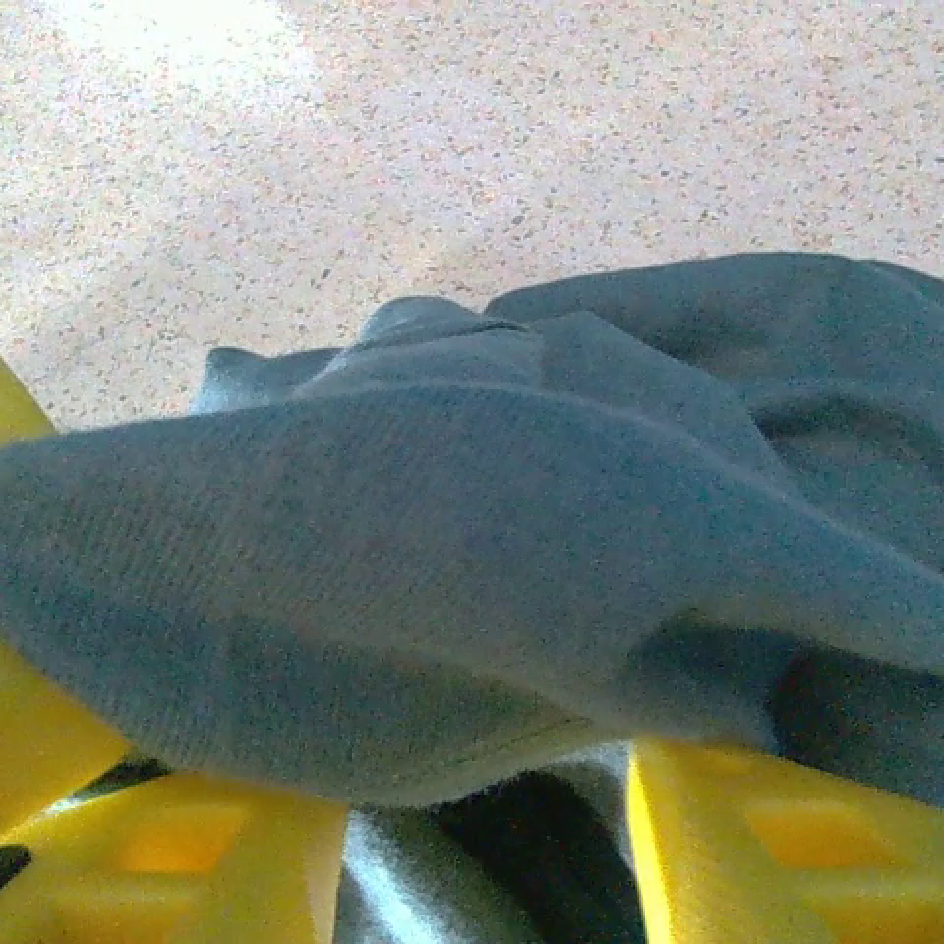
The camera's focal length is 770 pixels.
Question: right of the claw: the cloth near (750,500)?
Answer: Yes.

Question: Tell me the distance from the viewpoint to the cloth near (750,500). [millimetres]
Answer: That's 72 mm.

